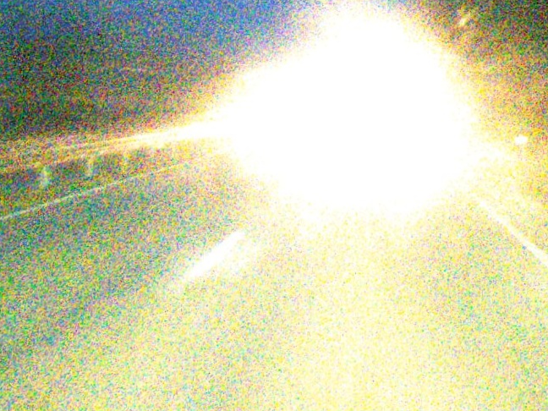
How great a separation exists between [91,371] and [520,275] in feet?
17.9

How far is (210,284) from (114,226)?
5857 mm

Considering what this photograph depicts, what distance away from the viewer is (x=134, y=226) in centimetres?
1747

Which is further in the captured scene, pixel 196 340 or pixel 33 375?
pixel 196 340

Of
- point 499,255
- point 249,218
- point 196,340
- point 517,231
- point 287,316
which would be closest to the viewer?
point 196,340

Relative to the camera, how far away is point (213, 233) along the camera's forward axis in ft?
53.7

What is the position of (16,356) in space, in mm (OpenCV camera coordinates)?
(-1574, 876, 8699)

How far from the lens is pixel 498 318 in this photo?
32.6 ft

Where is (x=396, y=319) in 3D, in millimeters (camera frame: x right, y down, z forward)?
(888, 785, 9910)

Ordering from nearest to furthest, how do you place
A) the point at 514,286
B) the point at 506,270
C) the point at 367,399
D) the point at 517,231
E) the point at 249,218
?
the point at 367,399 → the point at 514,286 → the point at 506,270 → the point at 517,231 → the point at 249,218

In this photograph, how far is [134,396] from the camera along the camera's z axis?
289 inches

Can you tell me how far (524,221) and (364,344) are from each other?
9.68 m

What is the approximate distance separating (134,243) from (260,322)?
5.78 m

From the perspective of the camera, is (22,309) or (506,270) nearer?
(22,309)

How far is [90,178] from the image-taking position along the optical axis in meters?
27.5

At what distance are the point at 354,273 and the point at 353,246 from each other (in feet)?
7.40

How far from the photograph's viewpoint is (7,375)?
8.09 meters

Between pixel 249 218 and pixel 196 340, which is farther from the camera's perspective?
pixel 249 218

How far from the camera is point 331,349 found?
880 cm

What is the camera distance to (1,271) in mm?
13265

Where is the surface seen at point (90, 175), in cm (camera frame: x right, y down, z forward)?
(-382, -62, 2923)

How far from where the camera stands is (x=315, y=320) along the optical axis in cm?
967

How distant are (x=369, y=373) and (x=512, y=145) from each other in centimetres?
3261
